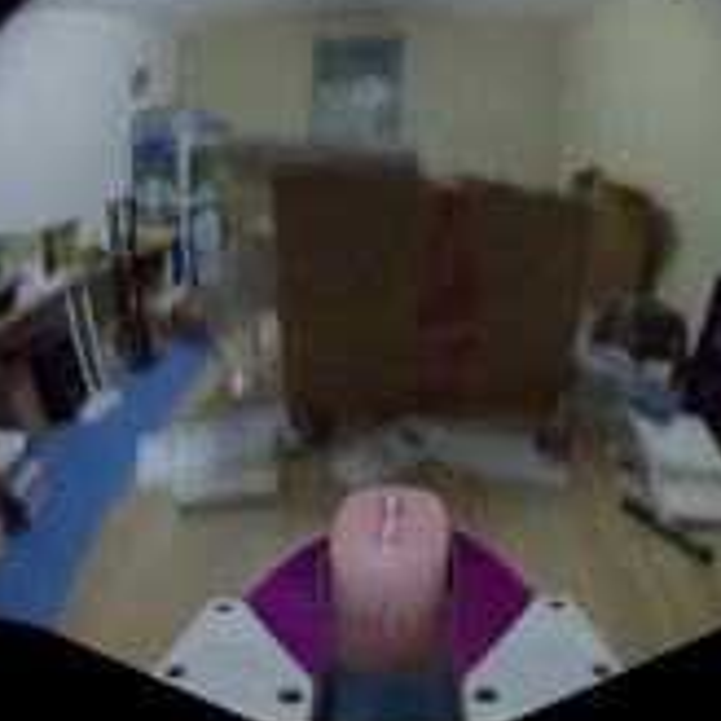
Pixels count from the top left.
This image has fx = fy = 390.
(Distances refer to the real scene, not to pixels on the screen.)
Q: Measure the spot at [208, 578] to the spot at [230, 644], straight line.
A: 26.8 cm or so.
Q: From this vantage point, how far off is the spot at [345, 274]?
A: It's about 42.7 cm away.
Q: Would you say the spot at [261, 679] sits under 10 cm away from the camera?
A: Yep
